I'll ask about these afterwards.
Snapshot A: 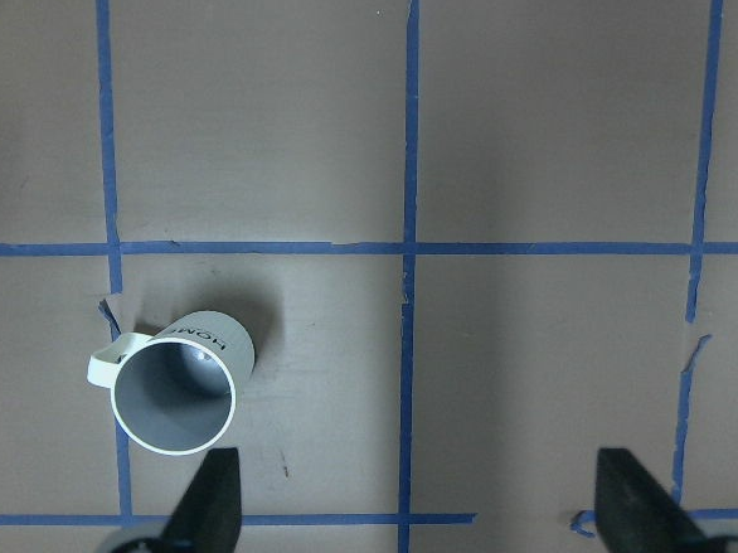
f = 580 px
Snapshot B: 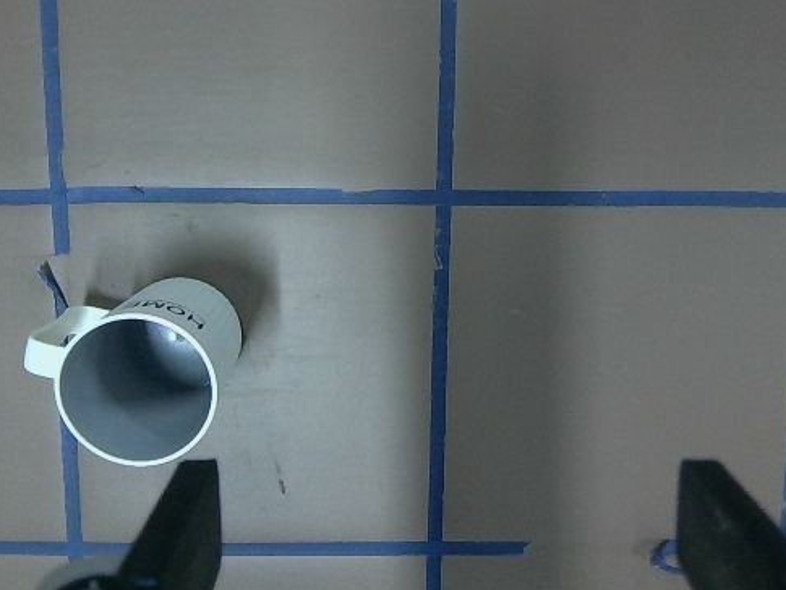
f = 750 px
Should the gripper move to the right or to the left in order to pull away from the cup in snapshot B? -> right
